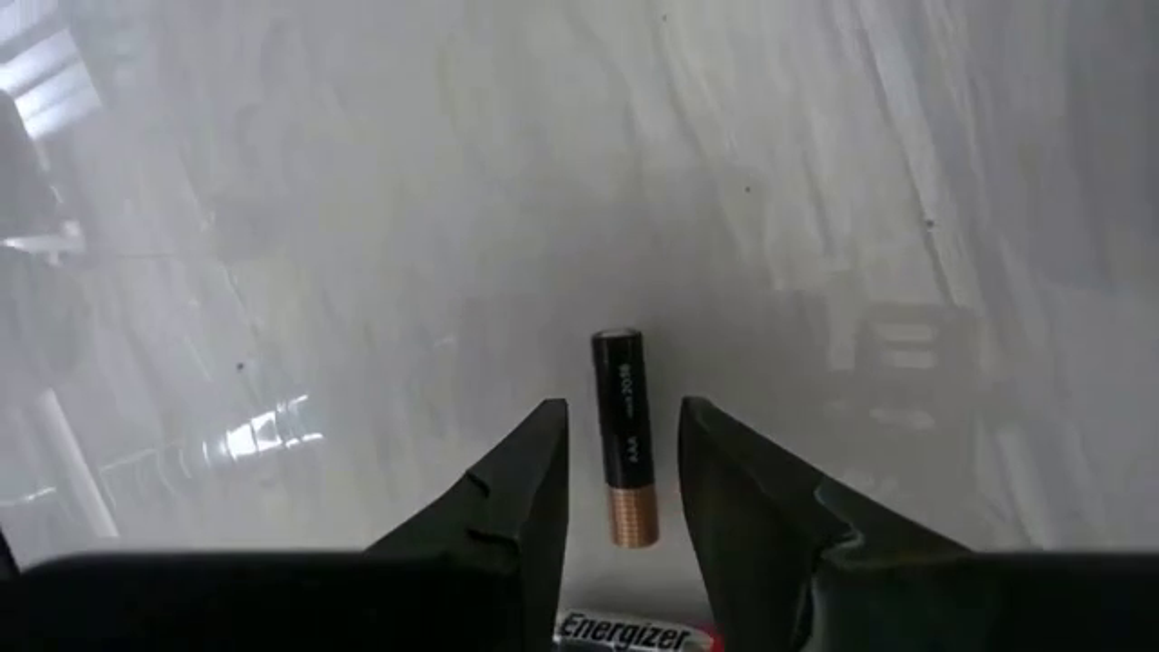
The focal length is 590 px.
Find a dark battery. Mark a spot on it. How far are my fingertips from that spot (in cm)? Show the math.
Where the fingertips would meet: pixel (637, 426), depth ≈ 10.9 cm
Dark battery: pixel (618, 345), depth ≈ 11.0 cm
Ahead = object depth - fingertip depth = 11.0 - 10.9 = 0.1 cm
Right of the fingertips ≈ -0.3 cm
Down from the fingertips ≈ -1.5 cm
Total distance = √(ahead² + right² + down²) = √(0.1² + (-0.3)² + (-1.5)²) = 1.5 cm
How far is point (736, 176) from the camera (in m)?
0.112
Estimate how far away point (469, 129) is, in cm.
11.9
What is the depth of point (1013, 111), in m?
0.102
